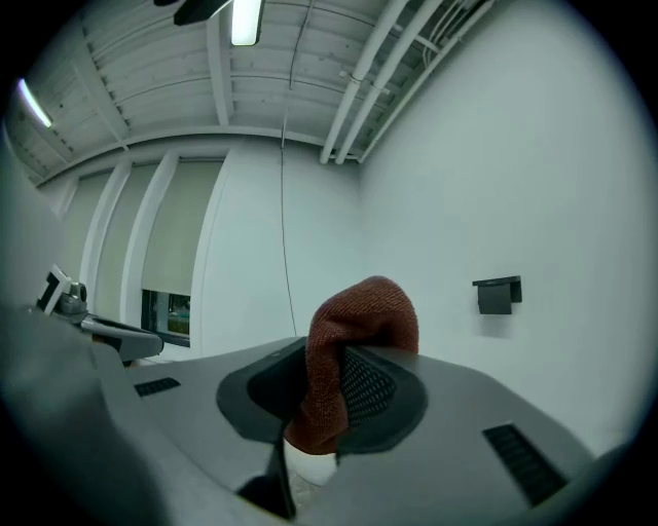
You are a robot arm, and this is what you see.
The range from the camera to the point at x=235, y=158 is 146.6 centimetres.
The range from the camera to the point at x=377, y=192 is 144.1 centimetres.
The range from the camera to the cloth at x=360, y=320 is 8.8 centimetres.
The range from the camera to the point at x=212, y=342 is 103.4 centimetres.
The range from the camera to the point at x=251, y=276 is 125.3 centimetres.
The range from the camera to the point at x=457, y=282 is 65.3 centimetres.
